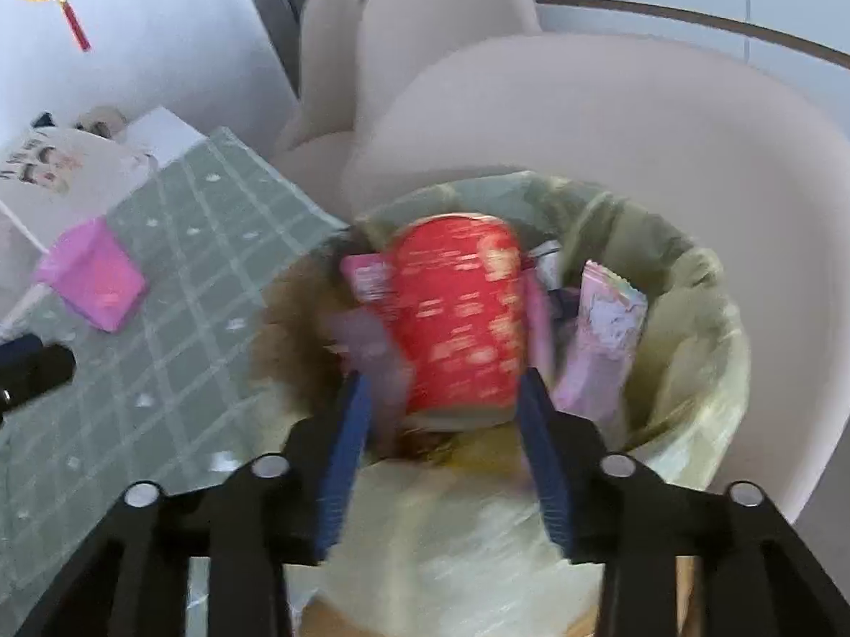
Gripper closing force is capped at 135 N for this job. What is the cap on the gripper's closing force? 135 N
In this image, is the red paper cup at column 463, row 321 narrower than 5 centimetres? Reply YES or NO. NO
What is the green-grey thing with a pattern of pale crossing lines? It is a cloth covering the table.
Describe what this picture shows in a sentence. A two-fingered gripper is held over a lined bin containing a red cup-like item and wrappers, next to a table with a checked cloth and some pale chairs.
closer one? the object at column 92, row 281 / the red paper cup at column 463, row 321 red paper cup
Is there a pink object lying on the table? Yes, there is.
